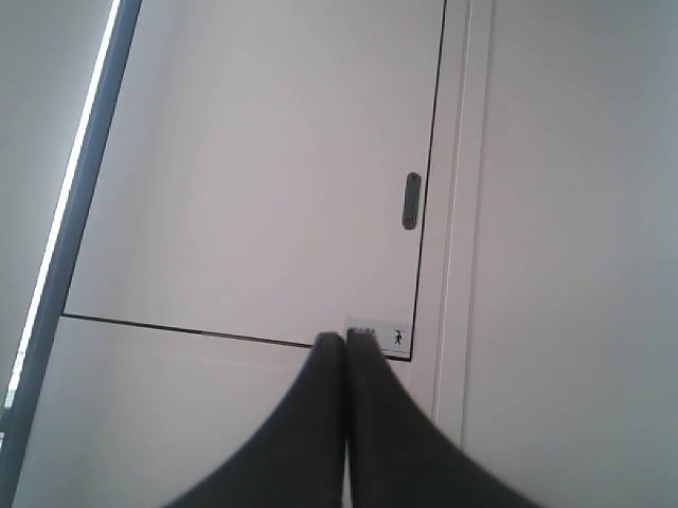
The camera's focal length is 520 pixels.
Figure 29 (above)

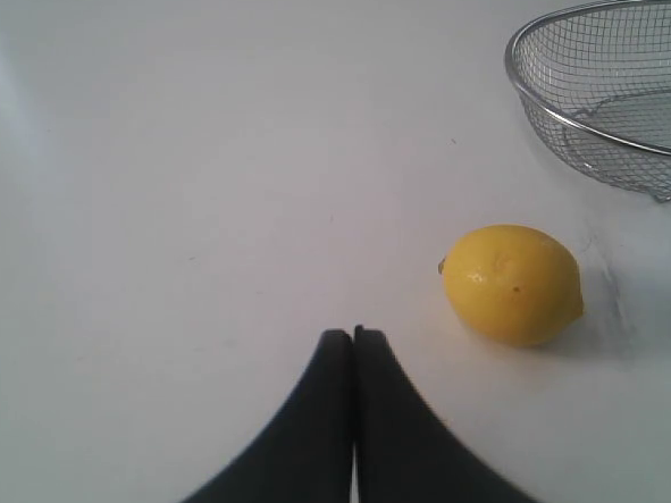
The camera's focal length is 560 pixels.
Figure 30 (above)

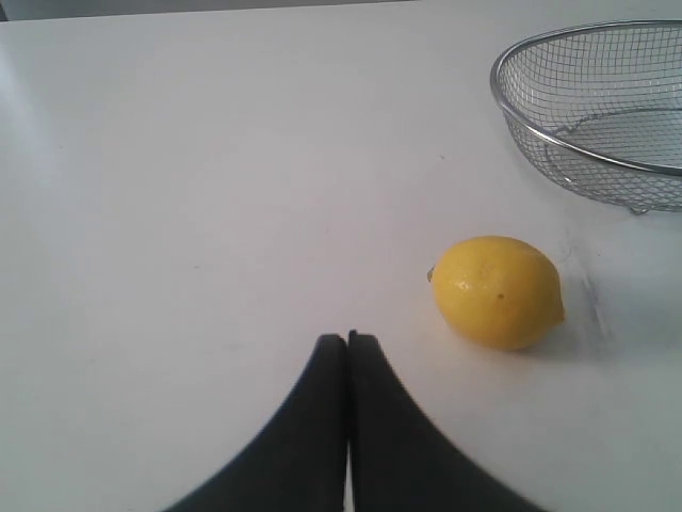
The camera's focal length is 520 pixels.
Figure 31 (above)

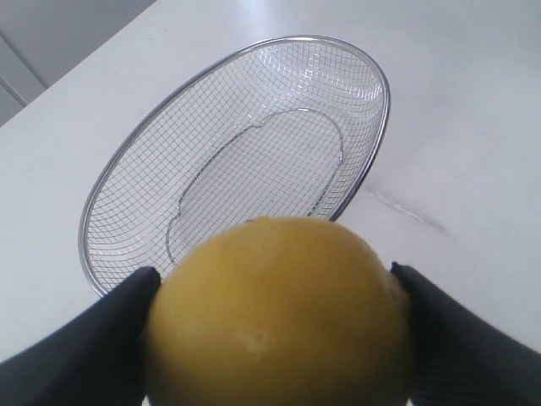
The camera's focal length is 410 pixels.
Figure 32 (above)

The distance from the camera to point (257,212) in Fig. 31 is 356 millimeters.
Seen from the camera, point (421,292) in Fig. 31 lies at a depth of 298 millimeters.
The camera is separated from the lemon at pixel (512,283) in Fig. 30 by 236 millimeters.
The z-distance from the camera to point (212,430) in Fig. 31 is 236 millimeters.
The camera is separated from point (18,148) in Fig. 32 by 536 millimeters.
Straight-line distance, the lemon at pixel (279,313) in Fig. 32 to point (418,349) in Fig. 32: 39 millimeters.
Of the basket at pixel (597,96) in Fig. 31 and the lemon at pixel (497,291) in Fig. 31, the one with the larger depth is the basket.
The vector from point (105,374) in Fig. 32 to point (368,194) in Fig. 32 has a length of 314 millimeters.
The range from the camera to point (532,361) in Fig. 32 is 71 millimeters.
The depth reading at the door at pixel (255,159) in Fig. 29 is 965 millimeters.
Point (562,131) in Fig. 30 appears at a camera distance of 338 millimeters.
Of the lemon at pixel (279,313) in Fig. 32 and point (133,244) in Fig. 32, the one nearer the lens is the lemon at pixel (279,313) in Fig. 32.
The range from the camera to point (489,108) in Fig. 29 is 995 millimeters.
